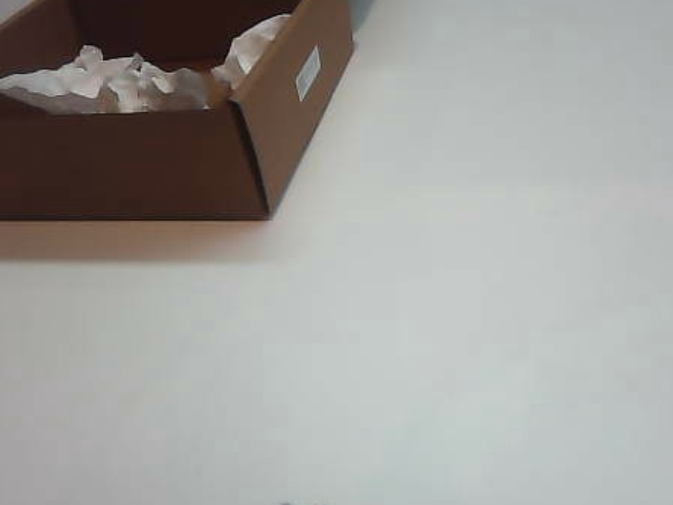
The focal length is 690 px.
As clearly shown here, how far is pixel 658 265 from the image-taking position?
26.2cm

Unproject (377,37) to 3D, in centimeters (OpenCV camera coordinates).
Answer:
(2.8, -14.7, 47.2)

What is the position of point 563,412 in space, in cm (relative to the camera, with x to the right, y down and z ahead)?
(7.4, 5.2, 22.2)

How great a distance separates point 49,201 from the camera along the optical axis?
36.0cm

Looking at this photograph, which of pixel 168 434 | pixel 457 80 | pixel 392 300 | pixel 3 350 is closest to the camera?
pixel 168 434

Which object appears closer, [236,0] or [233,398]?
[233,398]

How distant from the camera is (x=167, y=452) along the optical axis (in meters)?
0.24

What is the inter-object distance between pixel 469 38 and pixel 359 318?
0.25 m

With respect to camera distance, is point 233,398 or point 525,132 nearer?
point 233,398

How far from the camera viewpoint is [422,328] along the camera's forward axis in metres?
0.26

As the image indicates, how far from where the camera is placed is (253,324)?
28.1 cm

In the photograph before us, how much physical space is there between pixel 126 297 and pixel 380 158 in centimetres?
14.3

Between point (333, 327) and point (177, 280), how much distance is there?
8.2 cm

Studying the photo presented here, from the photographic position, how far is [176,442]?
24.3cm

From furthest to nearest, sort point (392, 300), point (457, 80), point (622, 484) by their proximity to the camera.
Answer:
1. point (457, 80)
2. point (392, 300)
3. point (622, 484)

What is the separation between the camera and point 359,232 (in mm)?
313

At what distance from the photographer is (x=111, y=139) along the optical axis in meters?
0.32

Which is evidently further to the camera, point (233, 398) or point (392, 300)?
point (392, 300)

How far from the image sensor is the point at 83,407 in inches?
10.37

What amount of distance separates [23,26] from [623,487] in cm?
43.4

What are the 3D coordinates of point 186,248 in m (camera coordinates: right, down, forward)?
(-0.070, -0.002, 0.328)

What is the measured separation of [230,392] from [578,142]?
0.674 ft

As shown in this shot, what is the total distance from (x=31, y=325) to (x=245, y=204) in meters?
0.11
